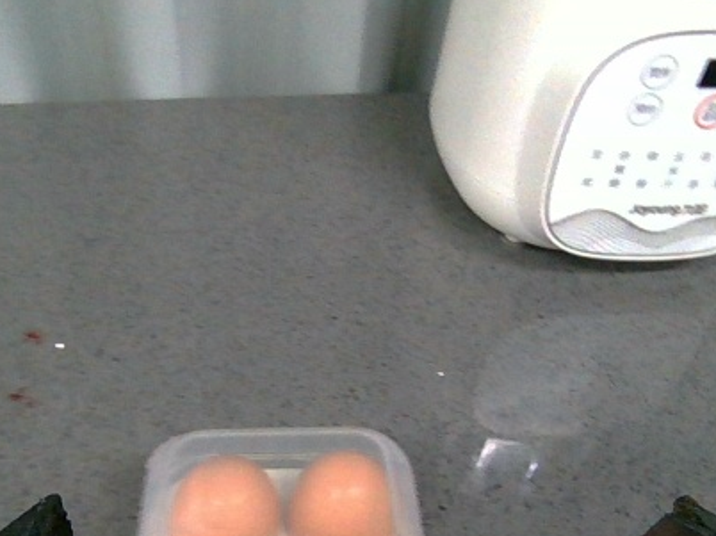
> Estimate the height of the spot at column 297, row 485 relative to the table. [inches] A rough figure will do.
2 inches
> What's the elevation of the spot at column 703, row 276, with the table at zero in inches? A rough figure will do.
0 inches
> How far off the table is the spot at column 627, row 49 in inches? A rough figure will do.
6 inches
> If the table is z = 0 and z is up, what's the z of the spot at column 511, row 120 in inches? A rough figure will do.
3 inches
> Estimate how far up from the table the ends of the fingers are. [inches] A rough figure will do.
7 inches
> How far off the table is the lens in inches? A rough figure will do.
10 inches
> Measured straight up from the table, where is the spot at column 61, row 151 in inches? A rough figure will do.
0 inches
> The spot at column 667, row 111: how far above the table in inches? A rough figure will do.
4 inches
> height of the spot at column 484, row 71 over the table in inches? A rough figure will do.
4 inches
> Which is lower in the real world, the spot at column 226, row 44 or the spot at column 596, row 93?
the spot at column 226, row 44
